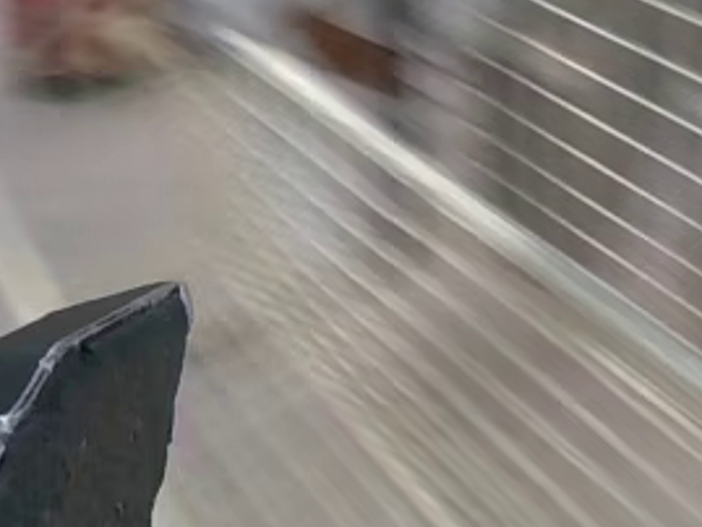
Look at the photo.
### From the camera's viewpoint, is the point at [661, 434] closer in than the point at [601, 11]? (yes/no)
No

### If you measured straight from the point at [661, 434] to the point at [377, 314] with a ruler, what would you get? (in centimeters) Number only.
10.8

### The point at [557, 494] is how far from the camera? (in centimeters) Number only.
29.3

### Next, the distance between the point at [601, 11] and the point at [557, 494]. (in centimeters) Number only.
13.7

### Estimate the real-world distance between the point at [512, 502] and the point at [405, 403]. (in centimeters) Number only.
5.2

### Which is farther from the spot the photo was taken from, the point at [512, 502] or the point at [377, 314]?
point at [377, 314]

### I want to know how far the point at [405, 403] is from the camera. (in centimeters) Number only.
33.0

